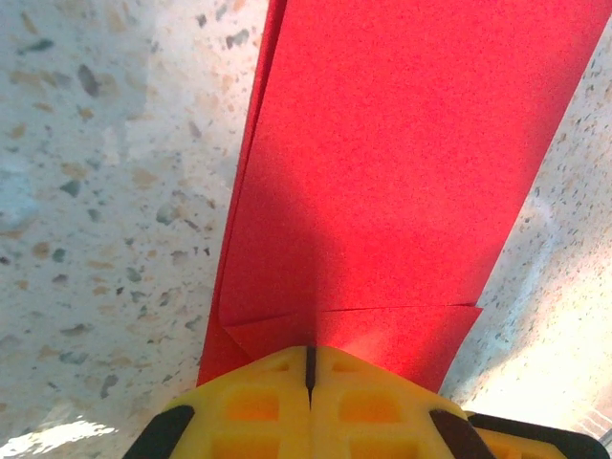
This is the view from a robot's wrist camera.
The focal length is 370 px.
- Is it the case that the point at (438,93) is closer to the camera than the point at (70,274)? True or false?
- false
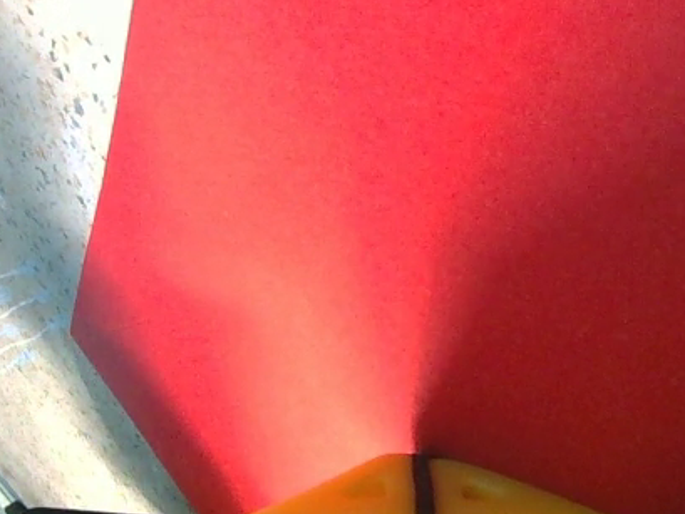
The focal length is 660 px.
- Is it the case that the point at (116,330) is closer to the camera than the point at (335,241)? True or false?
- false
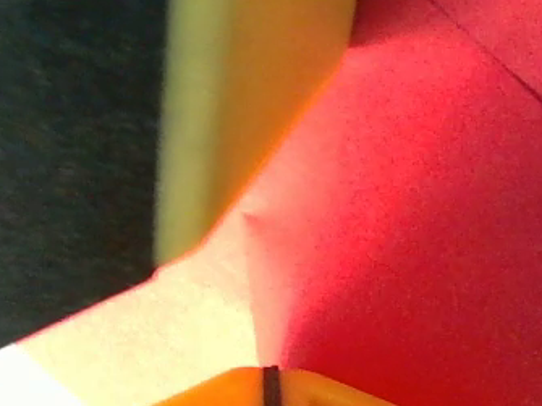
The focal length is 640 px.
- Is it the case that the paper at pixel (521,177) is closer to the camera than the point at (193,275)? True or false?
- true
